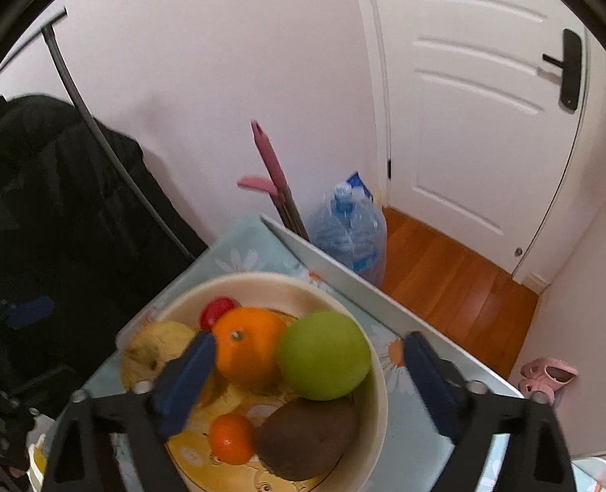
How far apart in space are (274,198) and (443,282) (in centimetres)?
89.7

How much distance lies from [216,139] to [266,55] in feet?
0.943

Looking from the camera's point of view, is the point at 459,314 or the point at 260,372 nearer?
the point at 260,372

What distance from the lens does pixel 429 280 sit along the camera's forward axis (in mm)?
1005

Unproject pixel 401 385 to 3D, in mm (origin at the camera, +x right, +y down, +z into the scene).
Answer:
(68, 95, 146)

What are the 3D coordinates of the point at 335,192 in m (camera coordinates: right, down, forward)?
(0.098, -0.164, 0.752)

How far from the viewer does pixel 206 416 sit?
0.151 m

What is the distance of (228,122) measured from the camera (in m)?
0.602

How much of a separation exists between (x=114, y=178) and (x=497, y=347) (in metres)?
1.297

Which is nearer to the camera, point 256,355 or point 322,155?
point 256,355

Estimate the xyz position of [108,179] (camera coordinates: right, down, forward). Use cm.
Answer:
(-35.8, -13.1, 35.4)

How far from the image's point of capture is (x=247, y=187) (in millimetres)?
442

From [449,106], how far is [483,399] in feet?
3.213

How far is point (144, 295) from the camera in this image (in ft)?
1.369

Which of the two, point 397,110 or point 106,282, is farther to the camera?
point 397,110

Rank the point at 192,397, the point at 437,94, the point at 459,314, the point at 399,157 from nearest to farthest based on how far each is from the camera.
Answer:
the point at 192,397 → the point at 437,94 → the point at 459,314 → the point at 399,157

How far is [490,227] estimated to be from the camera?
87.7cm

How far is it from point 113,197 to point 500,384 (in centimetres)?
56.8

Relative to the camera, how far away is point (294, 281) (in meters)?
0.185

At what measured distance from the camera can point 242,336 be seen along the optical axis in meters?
0.146

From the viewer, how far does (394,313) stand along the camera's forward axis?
0.155 metres

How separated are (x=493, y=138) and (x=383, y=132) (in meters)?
0.499

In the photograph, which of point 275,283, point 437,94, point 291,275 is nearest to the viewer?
point 275,283
